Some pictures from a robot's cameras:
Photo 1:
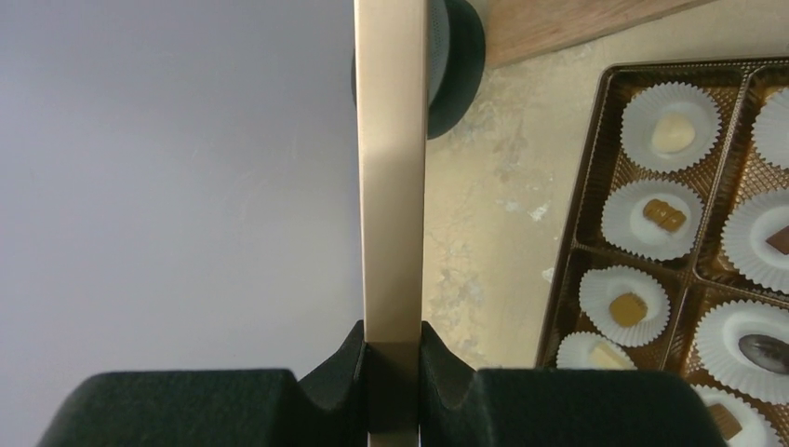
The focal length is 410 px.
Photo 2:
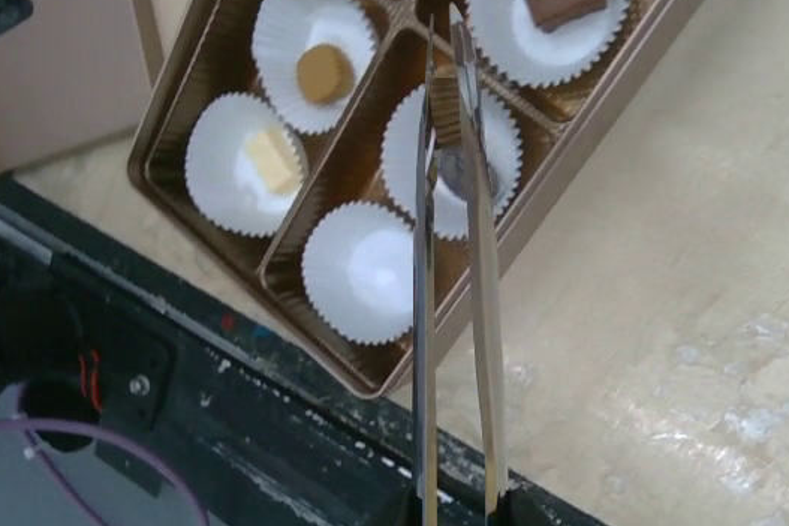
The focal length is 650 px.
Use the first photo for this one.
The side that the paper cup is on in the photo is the right.
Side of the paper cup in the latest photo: right.
